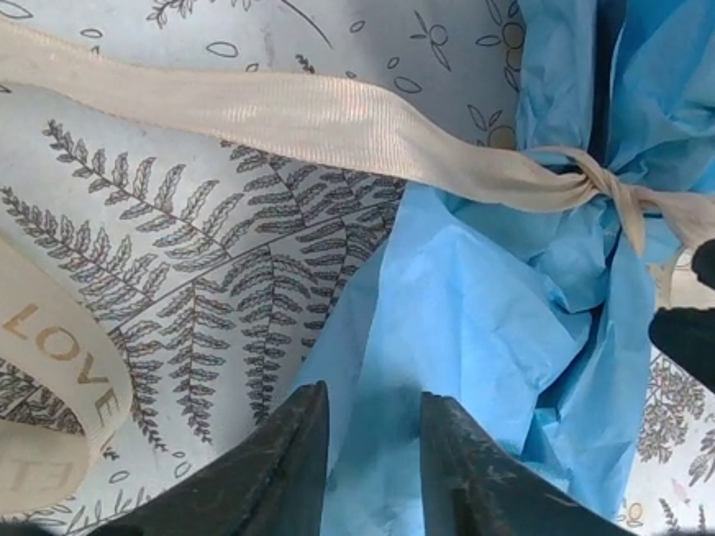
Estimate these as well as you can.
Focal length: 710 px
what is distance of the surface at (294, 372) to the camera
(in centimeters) 20.9
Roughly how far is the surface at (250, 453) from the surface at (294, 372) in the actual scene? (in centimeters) 10.5
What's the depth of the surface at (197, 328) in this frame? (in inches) 7.7
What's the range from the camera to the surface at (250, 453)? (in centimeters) 10.4
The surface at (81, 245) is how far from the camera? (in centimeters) 18.2
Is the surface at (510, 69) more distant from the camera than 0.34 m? Nope.
